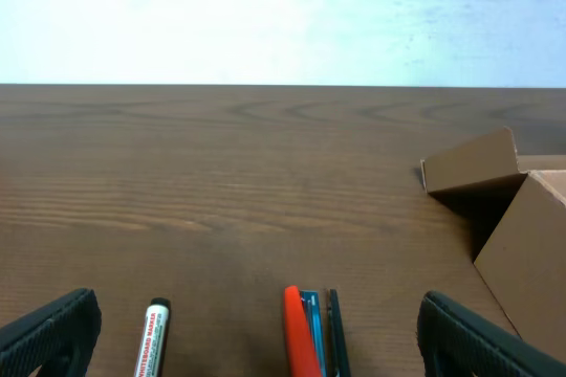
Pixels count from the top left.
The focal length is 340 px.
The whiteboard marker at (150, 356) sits 163 millimetres from the gripper's fingertips.
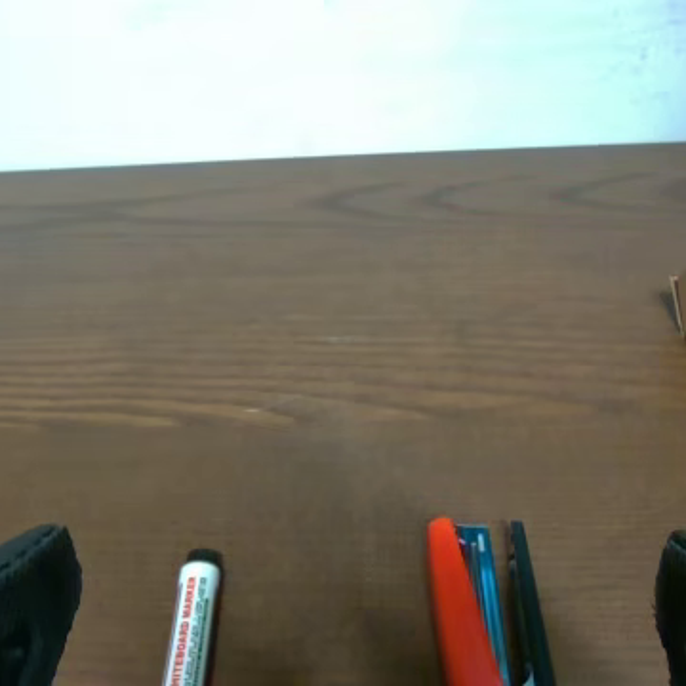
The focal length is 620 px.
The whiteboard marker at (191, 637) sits 163 millimetres from the gripper's fingertips.
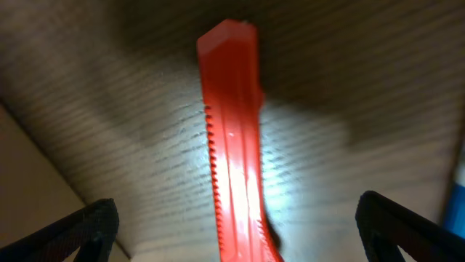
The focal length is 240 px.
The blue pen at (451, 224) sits 119 millimetres from the gripper's fingertips.
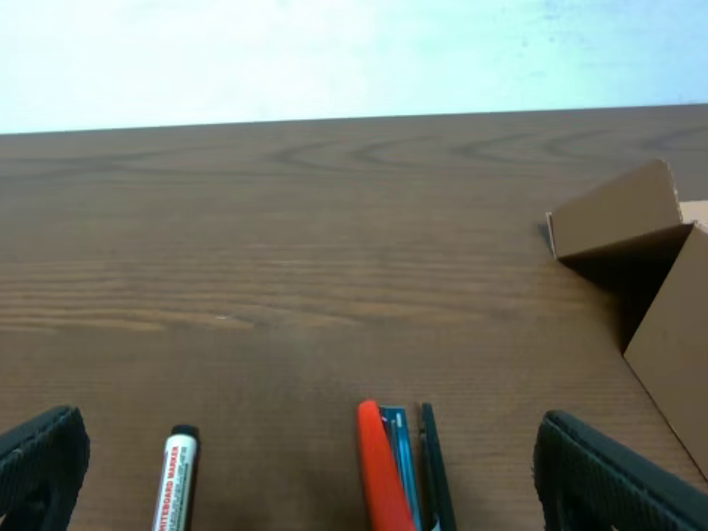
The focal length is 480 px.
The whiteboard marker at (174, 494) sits 163 millimetres from the gripper's fingertips.
